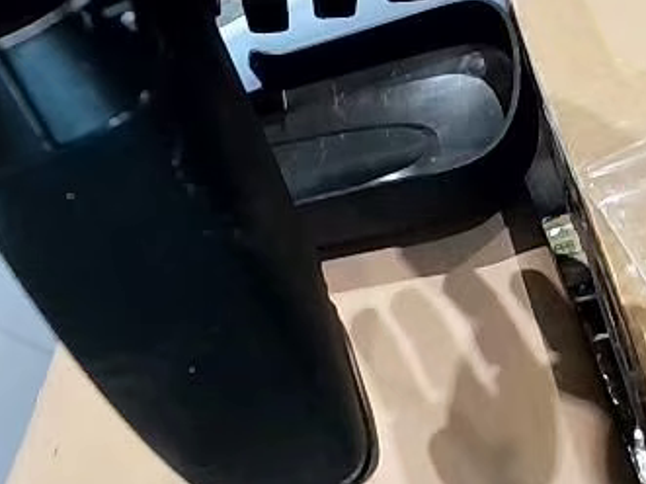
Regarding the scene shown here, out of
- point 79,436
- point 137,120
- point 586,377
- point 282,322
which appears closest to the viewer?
point 137,120

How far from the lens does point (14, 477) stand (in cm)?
31.3

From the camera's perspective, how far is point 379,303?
0.262 m

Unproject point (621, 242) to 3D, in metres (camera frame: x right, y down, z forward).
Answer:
(0.086, -0.001, 0.179)

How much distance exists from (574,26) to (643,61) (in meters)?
0.036

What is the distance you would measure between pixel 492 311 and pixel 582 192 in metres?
0.061

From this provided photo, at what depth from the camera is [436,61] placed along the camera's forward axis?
1.088 ft

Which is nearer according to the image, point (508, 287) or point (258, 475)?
point (258, 475)

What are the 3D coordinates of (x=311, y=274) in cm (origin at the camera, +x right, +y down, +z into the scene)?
(-0.2, 0.4, 8.4)

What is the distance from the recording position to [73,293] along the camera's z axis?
6.5 cm

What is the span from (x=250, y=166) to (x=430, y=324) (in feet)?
0.609

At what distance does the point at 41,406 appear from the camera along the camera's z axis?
13.15 inches

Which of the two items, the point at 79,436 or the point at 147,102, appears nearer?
the point at 147,102

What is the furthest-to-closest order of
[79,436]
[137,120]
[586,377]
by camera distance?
[79,436] → [586,377] → [137,120]

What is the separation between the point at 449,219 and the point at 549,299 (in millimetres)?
54

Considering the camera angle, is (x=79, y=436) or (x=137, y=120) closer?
(x=137, y=120)

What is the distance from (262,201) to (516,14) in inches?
9.07

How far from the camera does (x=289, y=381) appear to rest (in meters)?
0.083

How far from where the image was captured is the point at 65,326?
6.9 centimetres

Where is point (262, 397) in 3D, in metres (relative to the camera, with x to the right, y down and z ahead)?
(-0.008, 0.021, 0.083)

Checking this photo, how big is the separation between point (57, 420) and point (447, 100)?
27.0cm

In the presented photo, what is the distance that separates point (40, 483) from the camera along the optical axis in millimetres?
302

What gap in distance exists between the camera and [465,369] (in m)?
0.227
